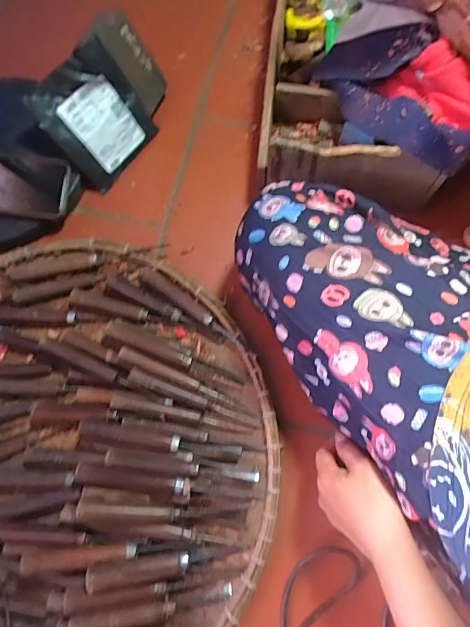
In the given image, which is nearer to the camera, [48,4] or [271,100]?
[271,100]

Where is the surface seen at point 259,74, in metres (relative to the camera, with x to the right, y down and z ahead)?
(0.036, -0.357, 0.636)

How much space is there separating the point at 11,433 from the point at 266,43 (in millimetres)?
658

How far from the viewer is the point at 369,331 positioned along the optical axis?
35.6 centimetres

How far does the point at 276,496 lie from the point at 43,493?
263 mm

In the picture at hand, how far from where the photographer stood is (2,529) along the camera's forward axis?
1.526ft

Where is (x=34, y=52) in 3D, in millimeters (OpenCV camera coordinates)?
(-407, -530, 869)

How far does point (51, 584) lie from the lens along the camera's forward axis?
1.545 feet

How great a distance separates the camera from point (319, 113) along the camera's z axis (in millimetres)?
544

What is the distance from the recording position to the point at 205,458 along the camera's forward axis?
48.9 cm

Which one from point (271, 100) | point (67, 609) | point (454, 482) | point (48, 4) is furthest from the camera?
point (48, 4)

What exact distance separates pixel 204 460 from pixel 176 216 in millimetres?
317

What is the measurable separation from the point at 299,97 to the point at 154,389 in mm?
396

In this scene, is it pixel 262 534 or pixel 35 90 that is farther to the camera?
pixel 35 90

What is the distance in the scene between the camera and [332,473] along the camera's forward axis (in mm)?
390

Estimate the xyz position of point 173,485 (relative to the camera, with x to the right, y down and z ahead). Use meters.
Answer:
(-0.066, 0.185, 0.460)

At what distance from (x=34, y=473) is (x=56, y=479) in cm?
2.8

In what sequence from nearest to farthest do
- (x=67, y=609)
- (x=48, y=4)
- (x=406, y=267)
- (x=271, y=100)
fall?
(x=406, y=267) → (x=67, y=609) → (x=271, y=100) → (x=48, y=4)

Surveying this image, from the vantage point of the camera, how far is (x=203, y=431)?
0.50 metres

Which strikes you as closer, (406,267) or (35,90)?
(406,267)

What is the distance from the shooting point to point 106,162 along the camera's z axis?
581mm

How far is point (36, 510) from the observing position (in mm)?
477

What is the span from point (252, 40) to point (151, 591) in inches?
29.11
